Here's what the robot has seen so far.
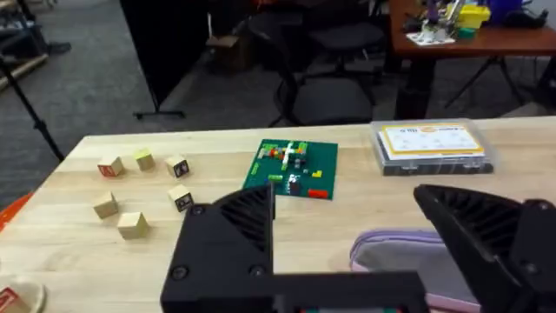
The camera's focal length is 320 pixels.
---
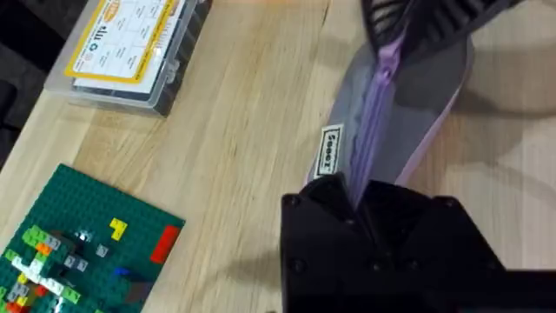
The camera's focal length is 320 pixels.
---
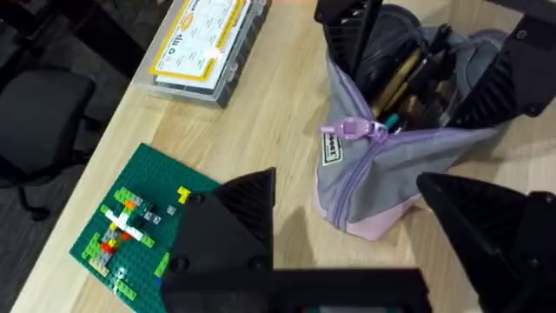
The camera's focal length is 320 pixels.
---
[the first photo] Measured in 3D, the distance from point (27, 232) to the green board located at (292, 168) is 0.46 m.
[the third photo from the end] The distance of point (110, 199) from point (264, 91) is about 2.64 m.
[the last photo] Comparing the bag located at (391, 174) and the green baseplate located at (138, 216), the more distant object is the green baseplate.
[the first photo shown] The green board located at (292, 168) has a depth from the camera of 0.60 m.
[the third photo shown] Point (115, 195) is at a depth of 0.37 m.
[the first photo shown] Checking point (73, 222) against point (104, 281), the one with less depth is point (104, 281).
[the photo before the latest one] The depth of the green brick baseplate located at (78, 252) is 0.29 m.
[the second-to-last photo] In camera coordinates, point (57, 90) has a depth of 0.33 m.
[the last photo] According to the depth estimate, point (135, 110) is 0.46 m from the camera.
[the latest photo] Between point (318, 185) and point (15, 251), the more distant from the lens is point (15, 251).
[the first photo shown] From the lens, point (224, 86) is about 3.22 m away.
